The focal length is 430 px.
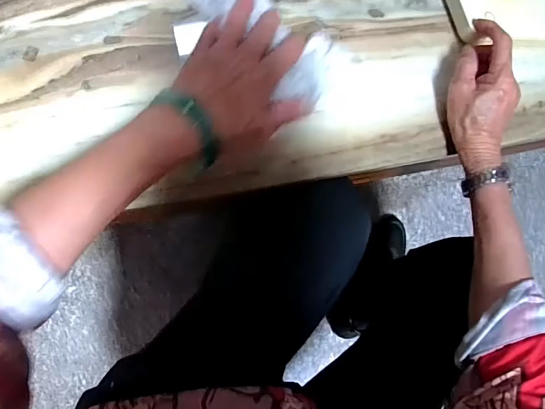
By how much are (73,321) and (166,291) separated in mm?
194

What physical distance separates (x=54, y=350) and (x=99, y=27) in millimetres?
662

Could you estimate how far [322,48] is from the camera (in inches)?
14.12

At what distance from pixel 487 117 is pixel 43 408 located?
914 millimetres

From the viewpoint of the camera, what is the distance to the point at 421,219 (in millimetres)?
842

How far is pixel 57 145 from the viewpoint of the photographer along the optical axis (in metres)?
0.338

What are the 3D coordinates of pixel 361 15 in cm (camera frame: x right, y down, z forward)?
(9.9, -18.0, 38.9)

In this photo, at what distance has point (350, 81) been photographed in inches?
14.85

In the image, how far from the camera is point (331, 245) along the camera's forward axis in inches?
16.50

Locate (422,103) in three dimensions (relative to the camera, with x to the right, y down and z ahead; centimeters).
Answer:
(15.1, -9.2, 39.0)

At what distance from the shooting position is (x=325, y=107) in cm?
37.2

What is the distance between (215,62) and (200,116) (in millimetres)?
57

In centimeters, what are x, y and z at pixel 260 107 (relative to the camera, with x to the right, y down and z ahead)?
(-0.7, -7.3, 32.3)

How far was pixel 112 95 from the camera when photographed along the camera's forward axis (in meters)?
0.352

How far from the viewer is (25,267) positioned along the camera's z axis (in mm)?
216

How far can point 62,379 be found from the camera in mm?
735
